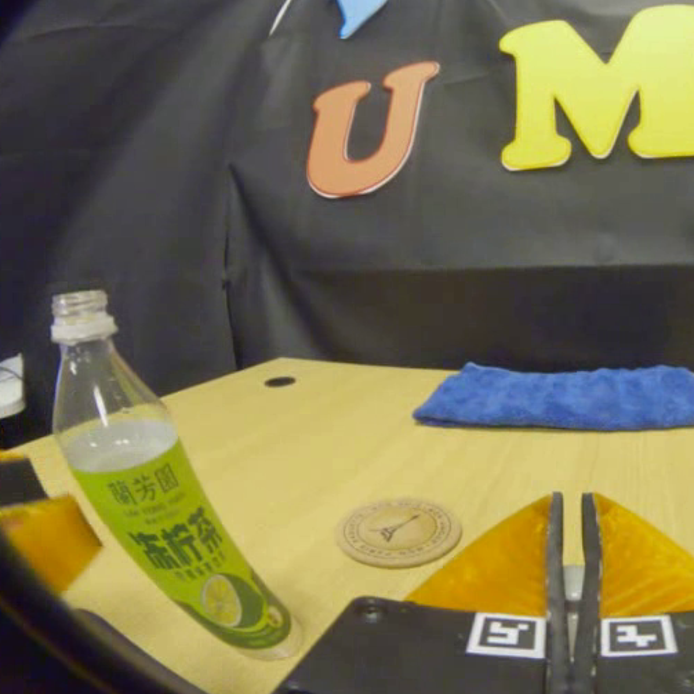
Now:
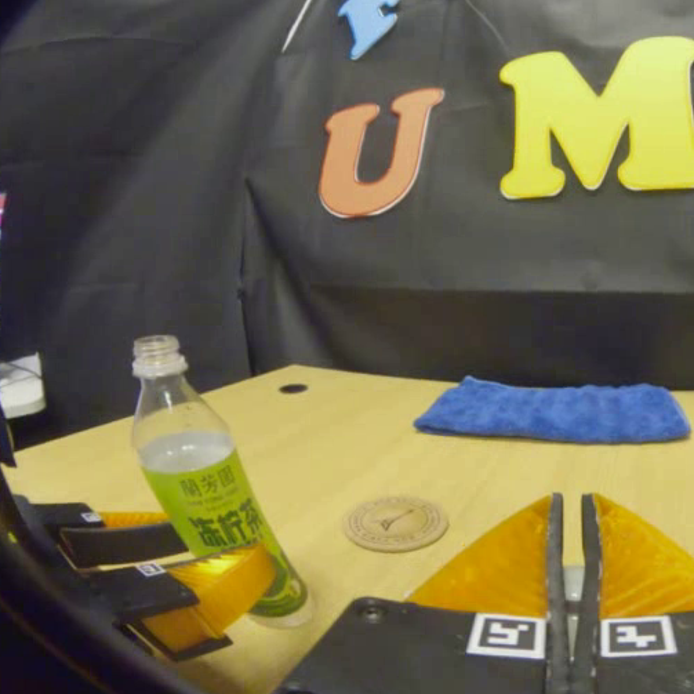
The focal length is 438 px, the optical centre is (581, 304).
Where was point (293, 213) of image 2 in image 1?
[279, 196]
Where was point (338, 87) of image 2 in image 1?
[327, 67]
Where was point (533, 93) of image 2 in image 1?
[535, 61]
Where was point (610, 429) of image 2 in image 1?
[634, 414]
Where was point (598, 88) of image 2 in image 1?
[604, 55]
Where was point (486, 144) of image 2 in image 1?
[485, 115]
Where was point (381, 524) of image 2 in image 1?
[381, 534]
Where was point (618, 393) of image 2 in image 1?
[636, 376]
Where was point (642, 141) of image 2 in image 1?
[653, 107]
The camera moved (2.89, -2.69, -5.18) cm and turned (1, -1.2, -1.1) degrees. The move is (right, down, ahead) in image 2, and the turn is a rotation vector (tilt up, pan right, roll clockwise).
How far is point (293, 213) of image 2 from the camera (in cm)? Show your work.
Match in image 1: (279, 196)
Lens distortion: too large to triangulate
Depth ≈ 81.5 cm
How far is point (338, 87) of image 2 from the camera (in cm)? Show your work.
Match in image 1: (327, 67)
Lens distortion: too large to triangulate
Depth ≈ 82.8 cm
